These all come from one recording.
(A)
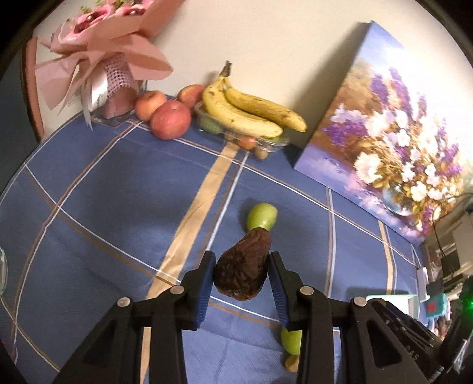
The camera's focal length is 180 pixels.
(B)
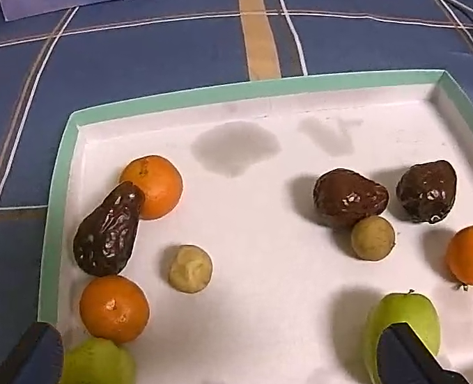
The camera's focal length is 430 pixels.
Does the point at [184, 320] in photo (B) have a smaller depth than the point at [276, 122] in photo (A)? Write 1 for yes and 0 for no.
1
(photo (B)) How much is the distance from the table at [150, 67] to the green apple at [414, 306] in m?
0.280 m
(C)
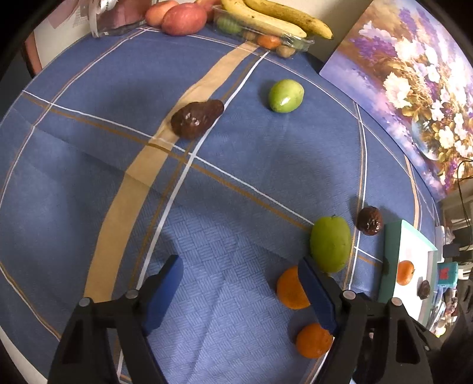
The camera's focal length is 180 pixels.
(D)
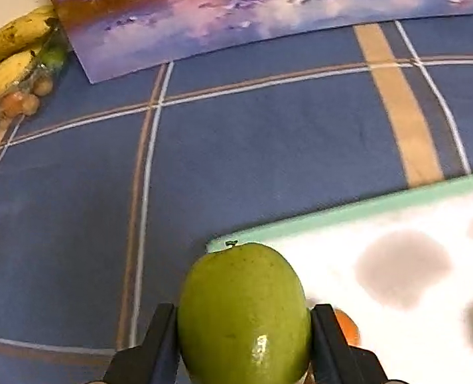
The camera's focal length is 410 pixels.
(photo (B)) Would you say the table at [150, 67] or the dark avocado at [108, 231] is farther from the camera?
the table
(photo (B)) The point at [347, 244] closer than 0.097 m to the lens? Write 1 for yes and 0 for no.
0
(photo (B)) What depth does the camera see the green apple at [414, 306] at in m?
0.181 m
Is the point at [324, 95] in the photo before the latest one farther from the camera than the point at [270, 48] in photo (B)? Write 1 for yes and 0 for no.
0
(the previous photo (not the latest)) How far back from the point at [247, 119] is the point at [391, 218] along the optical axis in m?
0.039 m
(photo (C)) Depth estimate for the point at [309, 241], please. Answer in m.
0.155 m
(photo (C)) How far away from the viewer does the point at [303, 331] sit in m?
0.124 m
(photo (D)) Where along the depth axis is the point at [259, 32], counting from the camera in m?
0.379 m
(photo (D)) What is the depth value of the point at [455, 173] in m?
0.247 m
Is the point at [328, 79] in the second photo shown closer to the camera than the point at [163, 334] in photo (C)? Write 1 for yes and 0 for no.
0
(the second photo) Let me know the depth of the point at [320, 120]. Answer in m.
0.305 m
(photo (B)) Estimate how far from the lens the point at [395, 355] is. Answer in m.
0.095 m
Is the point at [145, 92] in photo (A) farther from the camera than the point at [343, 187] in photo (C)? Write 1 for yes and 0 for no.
1
